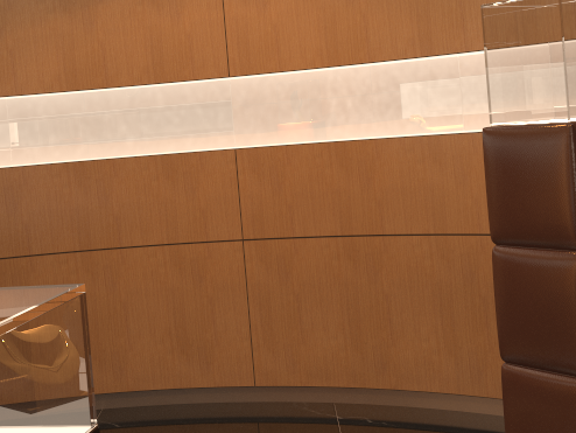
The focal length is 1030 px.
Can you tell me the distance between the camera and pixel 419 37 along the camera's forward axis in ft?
17.5

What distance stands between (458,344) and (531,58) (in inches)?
73.3

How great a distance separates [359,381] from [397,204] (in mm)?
995

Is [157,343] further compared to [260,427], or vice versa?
[157,343]

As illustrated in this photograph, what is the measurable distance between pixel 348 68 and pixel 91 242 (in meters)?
1.76

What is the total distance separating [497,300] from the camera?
4.37 m

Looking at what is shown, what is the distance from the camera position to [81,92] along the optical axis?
582 cm

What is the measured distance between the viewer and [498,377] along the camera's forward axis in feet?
17.6

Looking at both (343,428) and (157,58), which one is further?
(157,58)

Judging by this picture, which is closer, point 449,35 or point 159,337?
point 449,35

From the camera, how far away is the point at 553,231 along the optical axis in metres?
4.09

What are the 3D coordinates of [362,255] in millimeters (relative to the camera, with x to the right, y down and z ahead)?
(395, 204, 5651)

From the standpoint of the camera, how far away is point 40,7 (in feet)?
18.9

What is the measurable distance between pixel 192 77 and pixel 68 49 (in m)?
0.74

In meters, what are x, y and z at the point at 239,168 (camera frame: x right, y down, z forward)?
(-0.27, -0.27, 5.80)

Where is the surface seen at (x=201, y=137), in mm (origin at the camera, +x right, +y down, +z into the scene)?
(-492, -449, 5821)

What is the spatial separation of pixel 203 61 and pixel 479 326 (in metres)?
2.06

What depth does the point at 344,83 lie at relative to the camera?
557 centimetres

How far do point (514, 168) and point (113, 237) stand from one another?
258 cm

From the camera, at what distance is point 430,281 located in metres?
5.50

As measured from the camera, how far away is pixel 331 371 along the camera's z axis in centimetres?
580
